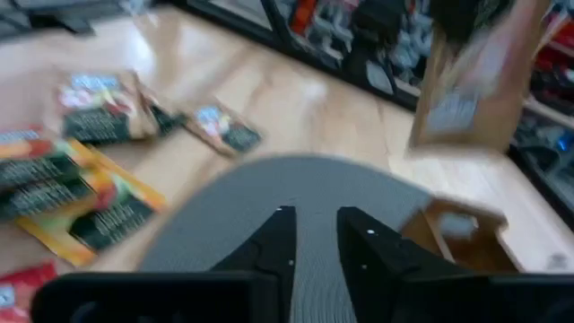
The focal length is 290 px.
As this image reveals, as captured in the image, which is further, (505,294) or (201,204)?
(201,204)

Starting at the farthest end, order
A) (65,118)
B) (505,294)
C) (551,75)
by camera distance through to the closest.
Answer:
(551,75) → (65,118) → (505,294)

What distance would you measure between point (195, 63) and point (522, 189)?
54.4 centimetres

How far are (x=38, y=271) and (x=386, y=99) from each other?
1.760ft

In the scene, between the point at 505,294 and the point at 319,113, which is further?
the point at 319,113

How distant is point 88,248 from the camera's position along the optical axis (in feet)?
0.530

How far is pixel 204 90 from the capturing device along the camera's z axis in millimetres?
343

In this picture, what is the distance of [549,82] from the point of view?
205.4 centimetres

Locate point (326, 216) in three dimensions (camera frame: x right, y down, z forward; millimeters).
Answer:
(31, 46, 253)

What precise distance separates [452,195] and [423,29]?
1.686m

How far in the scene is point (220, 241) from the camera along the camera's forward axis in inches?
7.70

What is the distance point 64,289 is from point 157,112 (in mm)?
259

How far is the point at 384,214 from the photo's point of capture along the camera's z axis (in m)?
0.285

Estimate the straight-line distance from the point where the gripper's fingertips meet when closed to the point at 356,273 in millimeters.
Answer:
29

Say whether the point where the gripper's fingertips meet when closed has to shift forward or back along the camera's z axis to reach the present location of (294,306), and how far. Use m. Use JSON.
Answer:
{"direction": "forward", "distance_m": 0.071}

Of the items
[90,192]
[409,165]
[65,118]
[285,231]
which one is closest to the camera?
[285,231]

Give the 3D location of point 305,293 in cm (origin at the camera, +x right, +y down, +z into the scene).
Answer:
(1.0, 8.5, 18.9)

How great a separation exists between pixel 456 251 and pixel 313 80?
34.9cm

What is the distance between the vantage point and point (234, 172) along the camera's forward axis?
253mm

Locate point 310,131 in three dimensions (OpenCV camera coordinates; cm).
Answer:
(2.6, -4.0, 36.4)

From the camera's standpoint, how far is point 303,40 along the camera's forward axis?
1.851 feet

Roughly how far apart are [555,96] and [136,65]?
2.650m

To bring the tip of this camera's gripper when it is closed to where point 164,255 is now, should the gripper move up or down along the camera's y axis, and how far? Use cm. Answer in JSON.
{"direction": "down", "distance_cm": 3.7}

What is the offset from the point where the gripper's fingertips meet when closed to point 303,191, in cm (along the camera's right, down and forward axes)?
(0.2, 0.7, 15.9)

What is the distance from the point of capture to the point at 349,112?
0.455 meters

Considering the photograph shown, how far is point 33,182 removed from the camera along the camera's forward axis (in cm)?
16.3

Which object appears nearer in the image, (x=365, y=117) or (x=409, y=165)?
(x=409, y=165)
